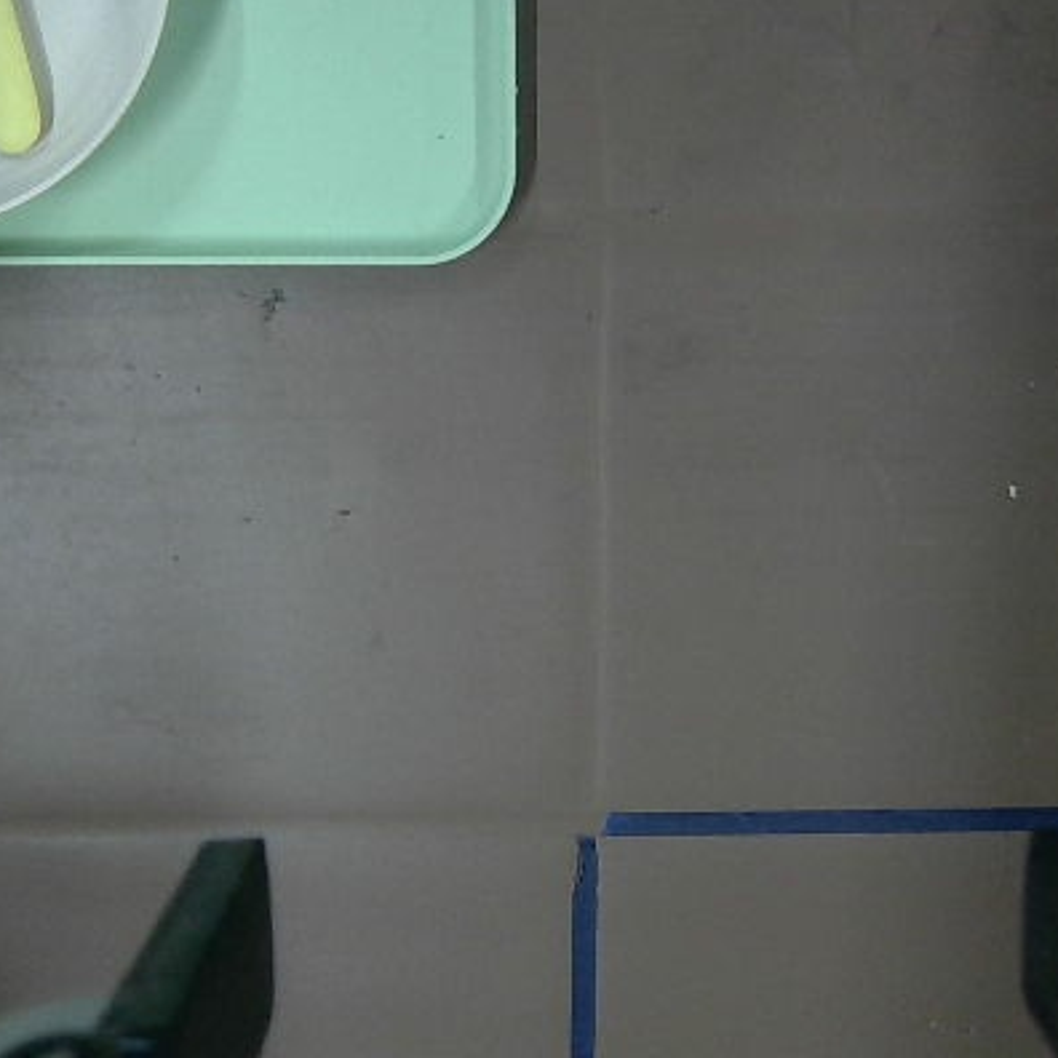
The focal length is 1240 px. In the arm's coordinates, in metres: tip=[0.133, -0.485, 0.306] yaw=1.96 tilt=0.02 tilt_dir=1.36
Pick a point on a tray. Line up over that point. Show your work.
Tray: pixel (324, 110)
Where the gripper would land: (571, 480)
Error right in the picture ≈ -0.084 m
Error up in the picture ≈ 0.135 m
Picture right, in the arm's axes = (cos(yaw), sin(yaw)) = (cos(1.96), sin(1.96)) = (-0.379, 0.925)
Picture up, in the arm's axes = (-sin(yaw), cos(yaw)) = (-0.925, -0.379)
Move = error right · picture right + error up · picture up = -0.084 · (-0.379, 0.925) + 0.135 · (-0.925, -0.379) = (-0.093, -0.129) m
New position = tip + move = (0.133, -0.485) + (-0.093, -0.129) = (0.040, -0.614) m
Distance to move = √((-0.093)² + (-0.129)²) = 0.159 m
Already lined up (within 0.02 m)? 0.159 ≥ 0.02, so no
